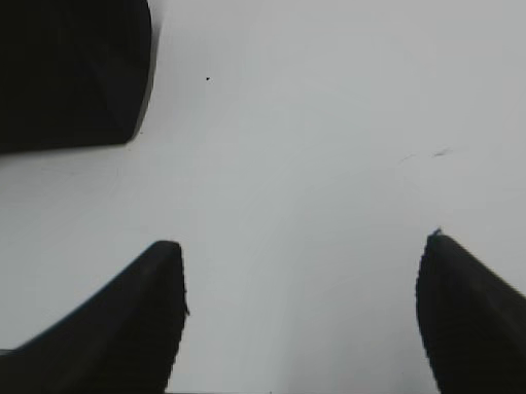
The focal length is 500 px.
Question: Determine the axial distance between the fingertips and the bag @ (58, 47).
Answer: 24.7 centimetres

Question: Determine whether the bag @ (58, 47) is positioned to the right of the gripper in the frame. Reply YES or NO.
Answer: NO

